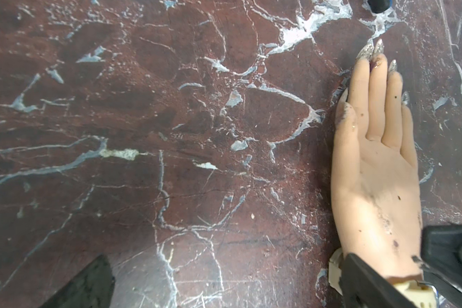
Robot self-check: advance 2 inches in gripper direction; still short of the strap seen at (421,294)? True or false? False
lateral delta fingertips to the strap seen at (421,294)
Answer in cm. Right by 12.8 centimetres
